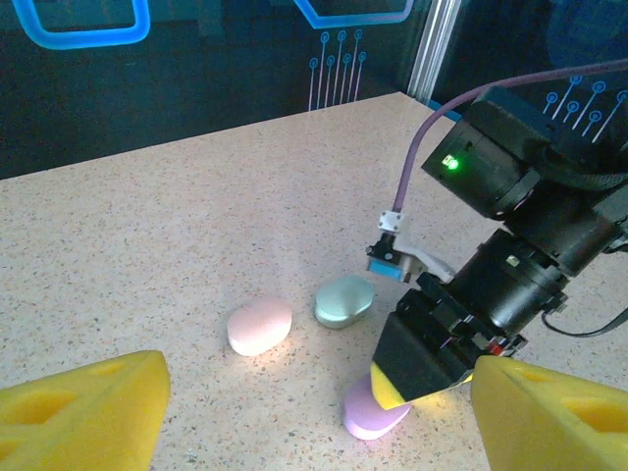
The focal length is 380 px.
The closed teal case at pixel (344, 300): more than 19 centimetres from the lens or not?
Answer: yep
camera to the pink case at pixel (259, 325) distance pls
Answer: 32.6 centimetres
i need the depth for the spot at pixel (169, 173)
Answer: 51.4 centimetres
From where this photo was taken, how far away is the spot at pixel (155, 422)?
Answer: 8.6 centimetres
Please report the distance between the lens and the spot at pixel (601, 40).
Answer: 55.7 centimetres
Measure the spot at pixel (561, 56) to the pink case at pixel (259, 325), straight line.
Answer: 63.4 centimetres
